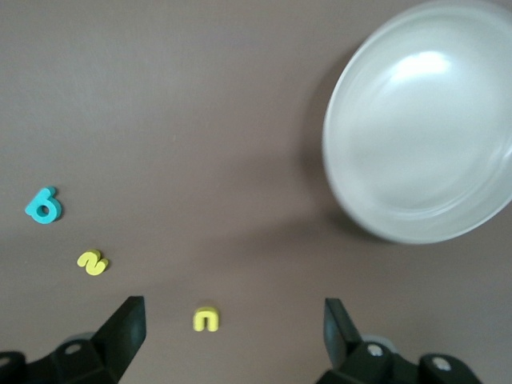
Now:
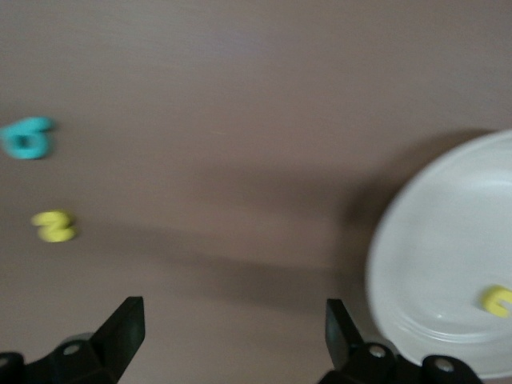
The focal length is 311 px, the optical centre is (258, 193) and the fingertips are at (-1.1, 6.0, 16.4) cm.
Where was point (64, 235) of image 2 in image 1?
[103, 264]
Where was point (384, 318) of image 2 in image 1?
[378, 221]
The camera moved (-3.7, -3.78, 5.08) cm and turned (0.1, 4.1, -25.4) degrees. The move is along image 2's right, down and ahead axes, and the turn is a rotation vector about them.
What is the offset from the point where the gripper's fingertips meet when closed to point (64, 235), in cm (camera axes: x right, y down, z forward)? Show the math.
Same point in image 1: (103, 264)
Lens distortion: small
Corrected for the turn = (103, 264) rotated by (-0.1, -4.1, 25.4) degrees = (58, 186)
Parallax in y = 186 - 235 = -49 px
Pixels from centre = 186 - 193 = -7 px
Depth = (focal length * move down - pixels from centre * move ahead) / parallax = (311 * (-3.78) - (-7) * 5.08) / (-49) = (-1175.58 - (-35.56)) / (-49) = -1140.02 / (-49) = 23.3 cm
Right of the camera: about -14.7 cm
Down from the camera: about 3.2 cm
Offset = (right, down, depth) - fingertips = (-14.7, 3.2, 23.3) - (-1.1, 6.0, 16.4) = (-13.6, -2.8, 6.9) cm
Between the fingers? no
